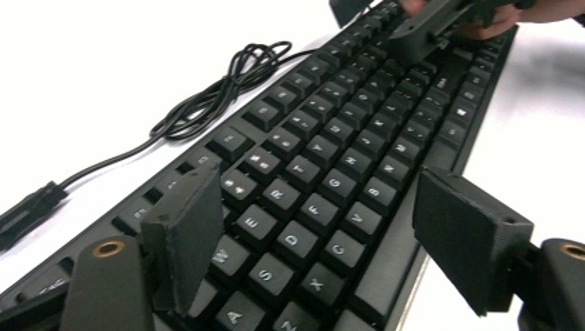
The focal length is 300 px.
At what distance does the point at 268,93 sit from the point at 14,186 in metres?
0.14

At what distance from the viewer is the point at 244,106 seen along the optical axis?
180mm

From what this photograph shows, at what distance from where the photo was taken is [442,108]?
20.2 centimetres

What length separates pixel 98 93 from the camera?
0.20m

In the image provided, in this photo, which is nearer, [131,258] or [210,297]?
[131,258]

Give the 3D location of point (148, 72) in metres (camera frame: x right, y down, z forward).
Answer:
(-0.104, -0.068, 0.217)

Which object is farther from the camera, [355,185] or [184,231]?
[355,185]

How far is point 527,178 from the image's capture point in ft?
0.64

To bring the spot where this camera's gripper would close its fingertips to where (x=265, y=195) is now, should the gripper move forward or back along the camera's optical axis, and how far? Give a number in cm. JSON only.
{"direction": "forward", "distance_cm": 2.9}

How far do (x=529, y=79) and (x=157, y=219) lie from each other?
1.105ft

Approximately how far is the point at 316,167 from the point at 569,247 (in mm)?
105

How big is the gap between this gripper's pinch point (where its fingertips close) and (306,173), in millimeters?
40

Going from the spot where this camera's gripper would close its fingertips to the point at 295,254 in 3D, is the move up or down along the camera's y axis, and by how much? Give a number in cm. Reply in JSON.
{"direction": "down", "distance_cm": 3.1}

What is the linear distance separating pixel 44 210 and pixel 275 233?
10.9 cm

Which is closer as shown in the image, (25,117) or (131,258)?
(131,258)

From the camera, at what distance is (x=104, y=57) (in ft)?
0.73

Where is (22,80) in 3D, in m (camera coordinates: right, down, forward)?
(-0.178, -0.056, 0.197)

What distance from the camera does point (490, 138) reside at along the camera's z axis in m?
0.22

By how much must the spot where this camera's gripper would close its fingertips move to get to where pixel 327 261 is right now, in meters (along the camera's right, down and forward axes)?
(0.005, 0.035, 0.016)

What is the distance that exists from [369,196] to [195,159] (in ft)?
0.29

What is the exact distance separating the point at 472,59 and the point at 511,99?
0.153ft

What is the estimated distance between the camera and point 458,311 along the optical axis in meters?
0.14

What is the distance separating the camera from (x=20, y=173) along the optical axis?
15.5cm

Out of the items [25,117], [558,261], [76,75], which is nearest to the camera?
[558,261]

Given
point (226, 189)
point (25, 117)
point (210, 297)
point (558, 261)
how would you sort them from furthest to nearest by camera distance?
point (25, 117) → point (226, 189) → point (210, 297) → point (558, 261)

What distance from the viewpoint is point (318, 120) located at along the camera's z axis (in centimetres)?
17.6

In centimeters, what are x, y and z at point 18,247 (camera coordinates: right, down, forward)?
(-12.2, 3.7, 13.3)
